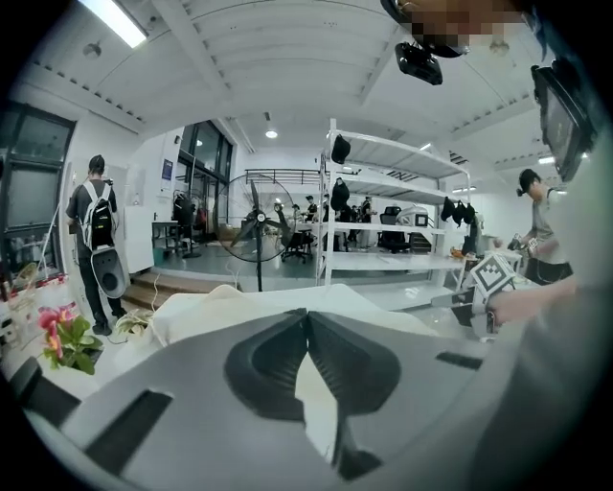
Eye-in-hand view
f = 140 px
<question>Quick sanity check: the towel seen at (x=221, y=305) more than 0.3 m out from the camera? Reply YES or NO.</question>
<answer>YES.</answer>
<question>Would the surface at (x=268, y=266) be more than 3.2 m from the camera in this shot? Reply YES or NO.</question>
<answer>NO.</answer>
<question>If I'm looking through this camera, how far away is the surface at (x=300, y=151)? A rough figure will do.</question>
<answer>6.6 m.</answer>
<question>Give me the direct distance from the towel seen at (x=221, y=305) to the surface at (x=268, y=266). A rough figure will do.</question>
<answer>2.0 m.</answer>
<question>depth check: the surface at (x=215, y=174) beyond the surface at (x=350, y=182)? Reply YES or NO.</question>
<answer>YES.</answer>
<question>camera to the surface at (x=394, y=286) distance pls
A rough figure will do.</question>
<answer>1.8 m.</answer>
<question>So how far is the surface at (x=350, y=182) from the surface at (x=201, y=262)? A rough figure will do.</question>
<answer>2.7 m.</answer>
